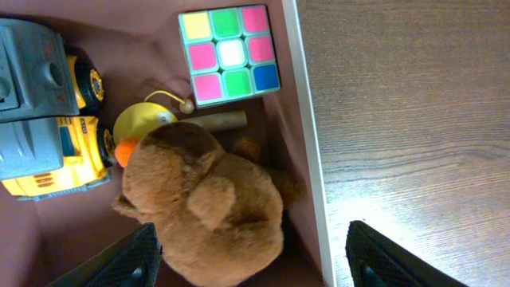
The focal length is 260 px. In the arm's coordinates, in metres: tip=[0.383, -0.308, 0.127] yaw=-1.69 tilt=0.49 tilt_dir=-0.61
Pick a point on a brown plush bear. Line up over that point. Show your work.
Brown plush bear: at (211, 208)
Going straight down, the gripper lands at: (232, 203)
Offset right in the picture ≈ -0.012 m
Offset up in the picture ≈ -0.002 m
Picture right, in the arm's axes = (cos(yaw), sin(yaw)) = (cos(-1.69), sin(-1.69)) = (-0.119, -0.993)
Picture up, in the arm's axes = (-sin(yaw), cos(yaw)) = (0.993, -0.119)
Move = offset right × picture right + offset up × picture up = -0.012 × (-0.119, -0.993) + (-0.002) × (0.993, -0.119) = (-0.001, 0.012) m
Target = tip + move = (0.383, -0.308) + (-0.001, 0.012) = (0.382, -0.296) m
Length of the move = √((-0.001)² + 0.012²) = 0.012 m
Lined up already (within 0.02 m)? 0.012 < 0.02, so yes
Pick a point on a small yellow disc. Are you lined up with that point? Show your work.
Small yellow disc: at (139, 123)
Going straight down, the gripper lands at: (232, 203)
Offset right in the picture ≈ -0.060 m
Offset up in the picture ≈ 0.045 m
Picture right, in the arm's axes = (cos(yaw), sin(yaw)) = (cos(-1.69), sin(-1.69)) = (-0.119, -0.993)
Picture up, in the arm's axes = (-sin(yaw), cos(yaw)) = (0.993, -0.119)
Move = offset right × picture right + offset up × picture up = -0.060 × (-0.119, -0.993) + 0.045 × (0.993, -0.119) = (0.052, 0.054) m
Target = tip + move = (0.383, -0.308) + (0.052, 0.054) = (0.435, -0.254) m
Length of the move = √(0.052² + 0.054²) = 0.075 m
Lined up (within 0.02 m)? 0.075 ≥ 0.02, so no
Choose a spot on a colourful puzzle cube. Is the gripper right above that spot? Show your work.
Colourful puzzle cube: at (229, 54)
Going straight down, the gripper lands at: (232, 203)
Offset right in the picture ≈ 0.002 m
Offset up in the picture ≈ 0.088 m
Picture right, in the arm's axes = (cos(yaw), sin(yaw)) = (cos(-1.69), sin(-1.69)) = (-0.119, -0.993)
Picture up, in the arm's axes = (-sin(yaw), cos(yaw)) = (0.993, -0.119)
Move = offset right × picture right + offset up × picture up = 0.002 × (-0.119, -0.993) + 0.088 × (0.993, -0.119) = (0.087, -0.012) m
Target = tip + move = (0.383, -0.308) + (0.087, -0.012) = (0.470, -0.320) m
Length of the move = √(0.087² + (-0.012)²) = 0.088 m
Lined up (within 0.02 m)? 0.088 ≥ 0.02, so no
